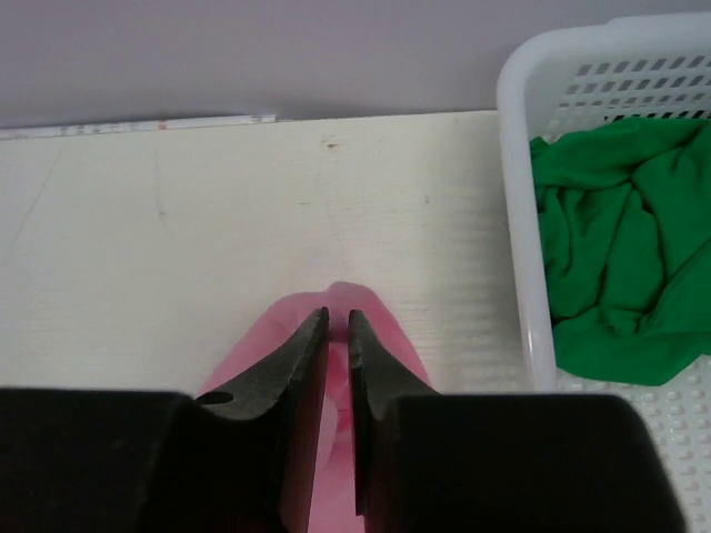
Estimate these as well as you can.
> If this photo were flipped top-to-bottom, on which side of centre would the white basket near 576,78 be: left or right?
Right.
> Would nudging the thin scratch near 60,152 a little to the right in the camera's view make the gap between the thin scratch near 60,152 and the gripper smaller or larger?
Smaller.
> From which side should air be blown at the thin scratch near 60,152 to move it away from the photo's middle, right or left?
Right.
